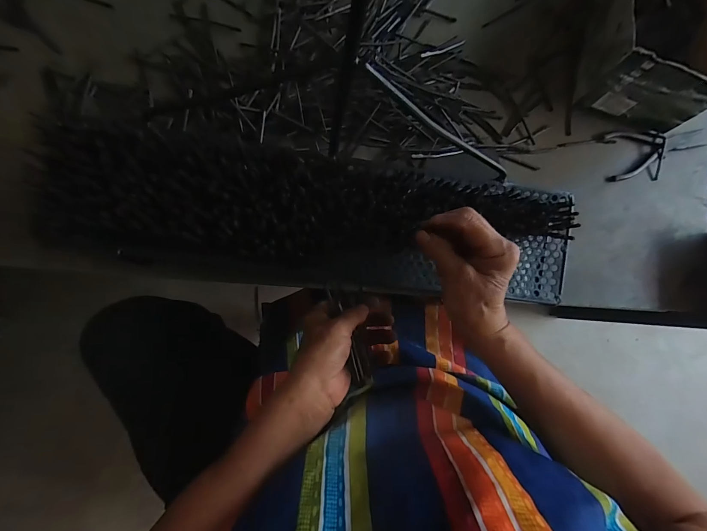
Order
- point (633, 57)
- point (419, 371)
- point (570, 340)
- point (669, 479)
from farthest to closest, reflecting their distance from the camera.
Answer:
1. point (570, 340)
2. point (633, 57)
3. point (419, 371)
4. point (669, 479)

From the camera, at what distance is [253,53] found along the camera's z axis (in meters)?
0.475

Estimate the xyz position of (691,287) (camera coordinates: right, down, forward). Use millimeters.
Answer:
(529, 34, 516)

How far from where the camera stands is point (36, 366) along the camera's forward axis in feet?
3.149

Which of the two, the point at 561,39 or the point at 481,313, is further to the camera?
the point at 561,39

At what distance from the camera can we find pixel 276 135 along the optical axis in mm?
461

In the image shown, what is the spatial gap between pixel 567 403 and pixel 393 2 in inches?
23.13

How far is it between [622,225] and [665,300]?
5.23 inches

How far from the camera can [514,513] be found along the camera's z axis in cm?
17.7

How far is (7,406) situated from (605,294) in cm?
143.8

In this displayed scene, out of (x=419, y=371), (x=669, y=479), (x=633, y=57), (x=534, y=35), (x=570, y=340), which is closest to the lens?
(x=669, y=479)

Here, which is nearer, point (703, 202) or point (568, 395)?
point (568, 395)

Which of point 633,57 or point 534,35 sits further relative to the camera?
point 534,35

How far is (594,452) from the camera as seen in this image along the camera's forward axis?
27.3 centimetres

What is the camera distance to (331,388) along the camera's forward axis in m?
0.307

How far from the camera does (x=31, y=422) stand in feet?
3.092

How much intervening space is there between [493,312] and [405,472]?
0.146 metres

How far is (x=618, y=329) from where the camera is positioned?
1.139 m

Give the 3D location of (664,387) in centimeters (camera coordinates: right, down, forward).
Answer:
(107.7, 42.2, 114.2)

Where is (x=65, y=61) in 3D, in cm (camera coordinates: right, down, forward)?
(-38.5, -27.3, 44.0)

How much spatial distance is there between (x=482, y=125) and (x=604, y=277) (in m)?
0.303

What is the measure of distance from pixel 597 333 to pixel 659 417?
14.21 inches

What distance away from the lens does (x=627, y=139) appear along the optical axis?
54.2cm
